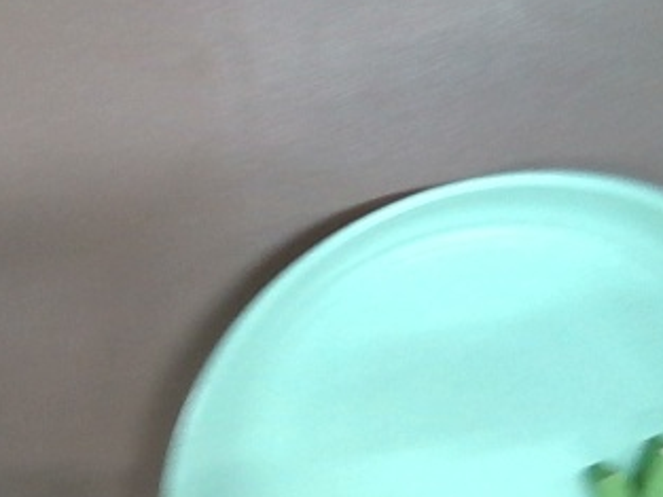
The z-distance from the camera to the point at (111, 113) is twenty-three centimetres.
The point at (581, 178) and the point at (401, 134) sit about five centimetres from each other.
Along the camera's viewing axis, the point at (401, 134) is twenty-four centimetres out.
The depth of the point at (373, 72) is twenty-four centimetres.
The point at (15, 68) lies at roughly twenty-two centimetres from the camera.
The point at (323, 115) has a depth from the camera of twenty-four centimetres.
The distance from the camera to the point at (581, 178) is twenty-three centimetres.
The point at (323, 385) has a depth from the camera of twenty-four centimetres.
